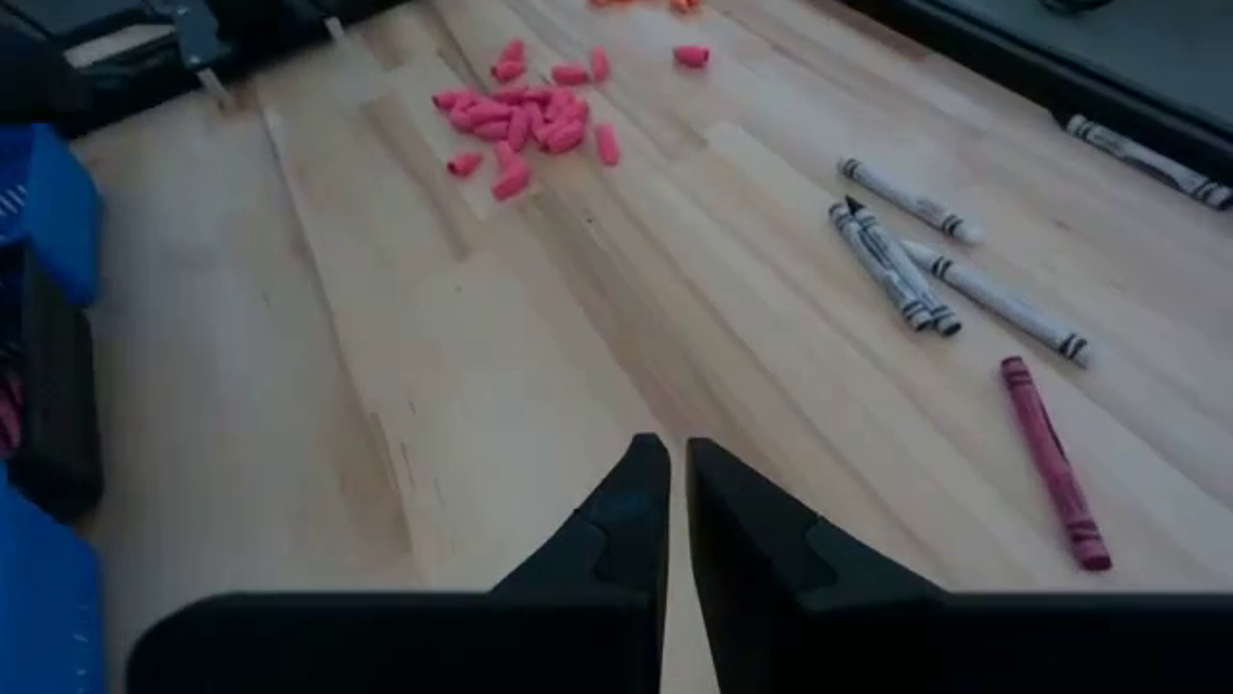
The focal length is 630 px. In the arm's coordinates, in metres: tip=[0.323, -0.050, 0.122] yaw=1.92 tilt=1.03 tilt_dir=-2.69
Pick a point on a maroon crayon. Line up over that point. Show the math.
Maroon crayon: at (1050, 463)
Spot straight below the gripper: (722, 641)
Gap right in the image: about 0.121 m
Gap up in the image: about 0.053 m
Image right, in the arm's axes = (cos(yaw), sin(yaw)) = (cos(1.92), sin(1.92)) = (-0.342, 0.940)
Image up, in the arm's axes = (-sin(yaw), cos(yaw)) = (-0.940, -0.342)
Move = gap right * image right + gap up * image up = 0.121 * (-0.342, 0.940) + 0.053 * (-0.940, -0.342) = (-0.091, 0.096) m
Goal = tip + move = (0.323, -0.050) + (-0.091, 0.096) = (0.232, 0.046) m
Distance to move = sqrt((-0.091)^2 + 0.096^2) = 0.132 m
Already lined up (within 0.02 m)? 0.132 >= 0.02, so no
